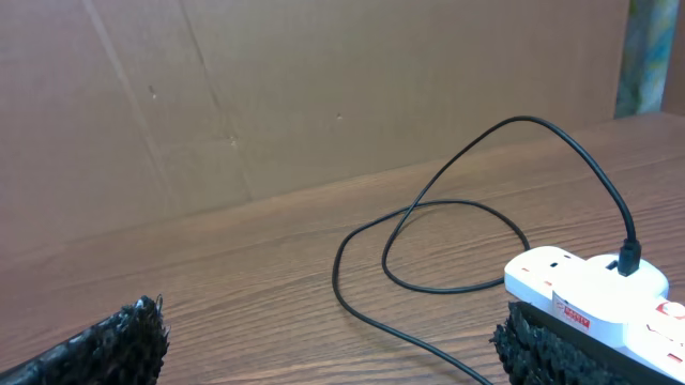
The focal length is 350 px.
Approach-axis distance from fingertips to the white adapter located at <612, 305>, please. Use centimeters. Leave out the unit.
=> 10.4
Approach-axis distance from fingertips to the black plug located at <632, 250>, please. Use centimeters. Leave out the unit.
=> 12.6
Relative to the gripper, how far over to the left or right is the white adapter located at <612, 305>, in centimeters? Leave out the unit. Use signs: + is right.
=> +17.9
